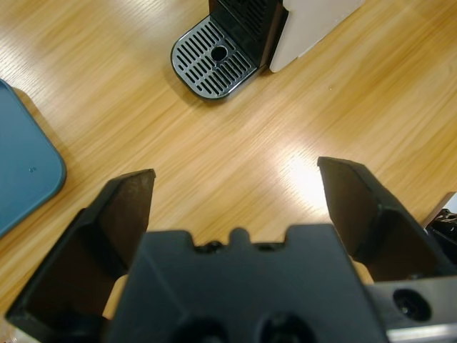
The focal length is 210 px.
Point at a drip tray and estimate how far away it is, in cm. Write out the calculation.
Pixel: (211, 64)
Edge pixels: (184, 35), (234, 89)
Size in the image = sqrt((234 - 184)**2 + (89 - 35)**2) = 74 px
Real size ~ 8.5 cm
Depth = focal length * real size / size in the image = 210 * 8.5 / 74 = 24.1 cm
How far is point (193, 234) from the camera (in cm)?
25.6
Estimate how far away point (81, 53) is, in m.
0.256
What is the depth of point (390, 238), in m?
0.075
